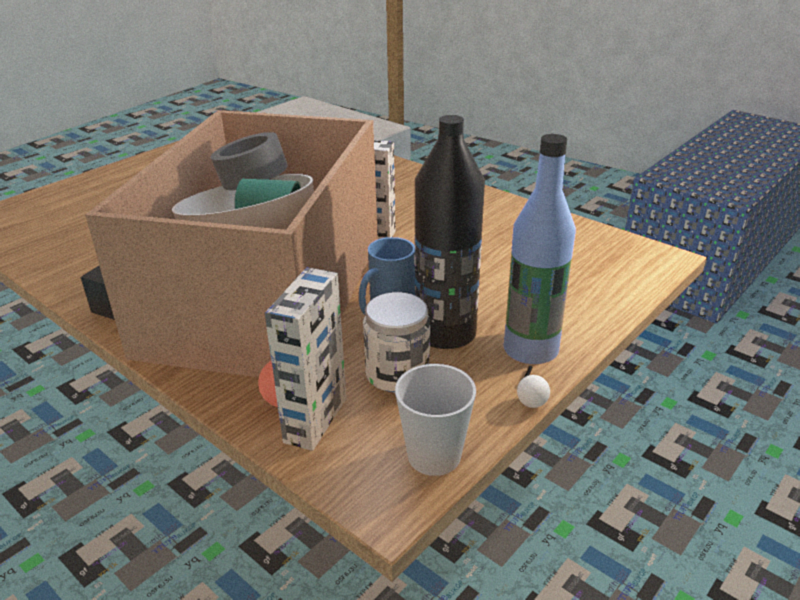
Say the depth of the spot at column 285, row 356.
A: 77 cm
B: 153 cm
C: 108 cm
A
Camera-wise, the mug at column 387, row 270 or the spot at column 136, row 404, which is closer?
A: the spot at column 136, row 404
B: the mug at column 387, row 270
B
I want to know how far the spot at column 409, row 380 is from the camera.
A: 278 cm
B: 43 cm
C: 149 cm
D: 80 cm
D
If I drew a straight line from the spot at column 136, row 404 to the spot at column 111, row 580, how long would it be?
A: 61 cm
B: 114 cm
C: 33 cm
A
